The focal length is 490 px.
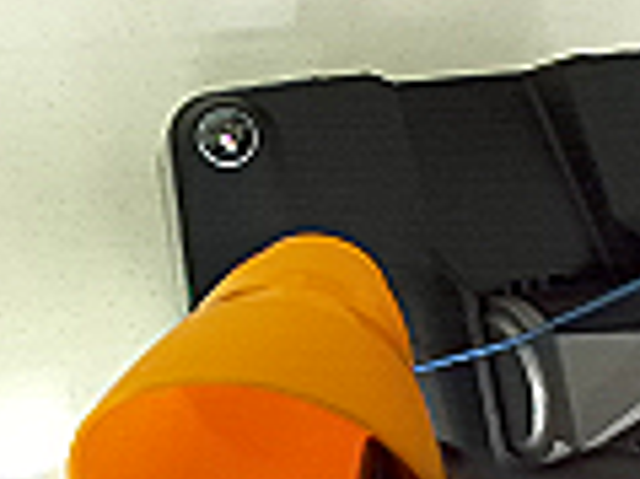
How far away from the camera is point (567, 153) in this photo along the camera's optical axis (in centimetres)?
51.7

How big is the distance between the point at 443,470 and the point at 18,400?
0.753 metres

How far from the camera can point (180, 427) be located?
13.4cm

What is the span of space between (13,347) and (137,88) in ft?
1.351

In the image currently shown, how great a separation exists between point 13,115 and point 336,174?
540 mm

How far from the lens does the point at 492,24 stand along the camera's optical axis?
0.838m

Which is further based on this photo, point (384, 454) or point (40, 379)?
point (40, 379)

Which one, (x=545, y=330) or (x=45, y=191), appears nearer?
(x=545, y=330)

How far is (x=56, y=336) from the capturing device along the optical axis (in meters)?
0.694

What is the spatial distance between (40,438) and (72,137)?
1.423ft

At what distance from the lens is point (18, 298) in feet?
2.248

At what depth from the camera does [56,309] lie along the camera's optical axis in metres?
0.695

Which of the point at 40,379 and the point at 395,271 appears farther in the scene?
the point at 40,379

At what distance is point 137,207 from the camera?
717mm

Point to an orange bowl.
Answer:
[266,395]

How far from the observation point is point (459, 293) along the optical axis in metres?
0.395

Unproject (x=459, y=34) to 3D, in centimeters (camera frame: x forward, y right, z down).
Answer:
(82.6, 23.7, -34.7)

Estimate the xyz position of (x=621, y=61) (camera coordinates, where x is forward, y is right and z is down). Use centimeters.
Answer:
(52.7, 32.6, -19.3)
